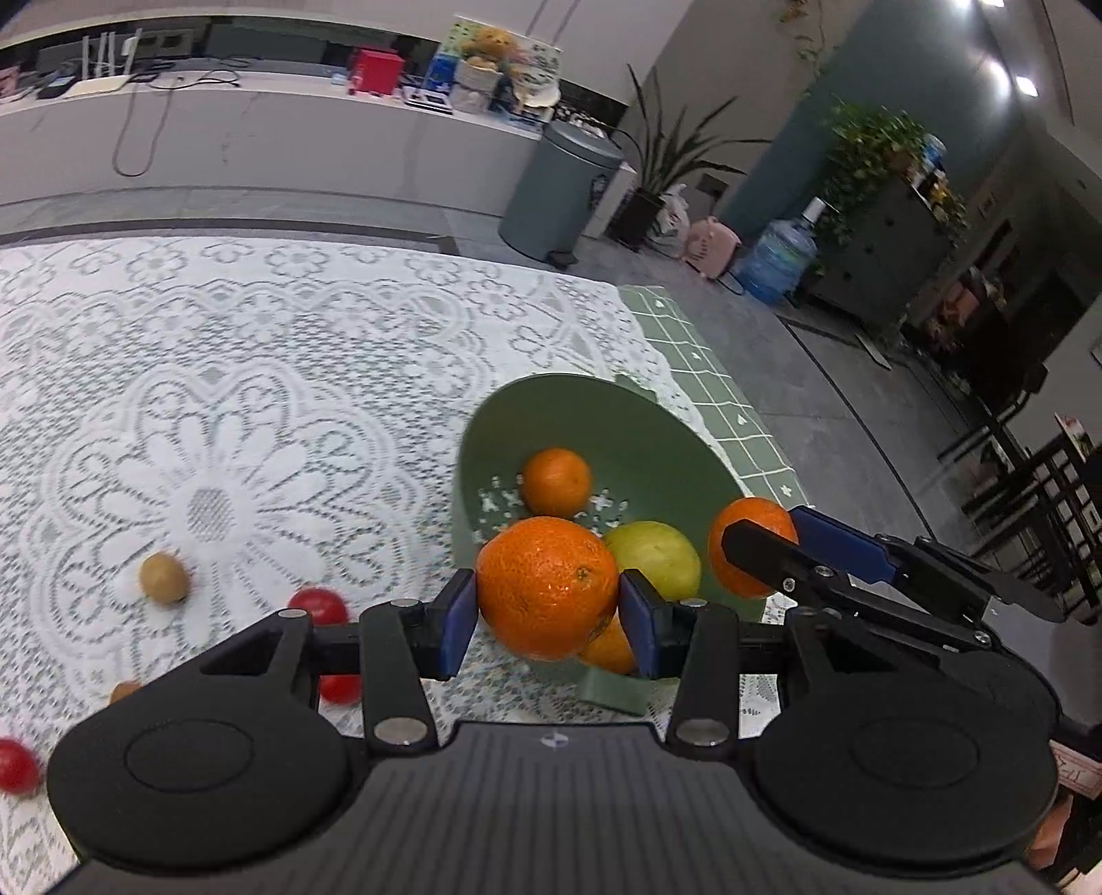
Prompt: A helper must lay a rope straight from the camera to one object. Which requires the shortest rope, the yellow-green fruit @ [652, 548] or the orange @ [549, 576]?
Response: the orange

Prompt: If a portrait-mode effect kept the foreground crisp and blurred the background, which of the yellow-green fruit @ [652, 548] or the orange @ [549, 576] would end up blurrier?
Response: the yellow-green fruit

